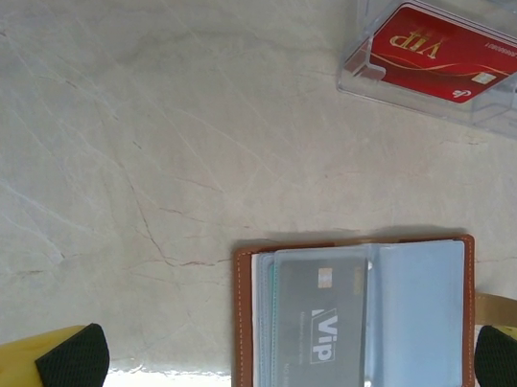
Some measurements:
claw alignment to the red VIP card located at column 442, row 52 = 80 mm right and 58 mm up
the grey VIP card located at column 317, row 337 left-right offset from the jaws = 16 mm right
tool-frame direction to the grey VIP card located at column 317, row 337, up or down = down
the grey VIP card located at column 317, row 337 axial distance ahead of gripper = 86 mm
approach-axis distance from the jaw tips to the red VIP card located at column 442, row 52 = 141 mm
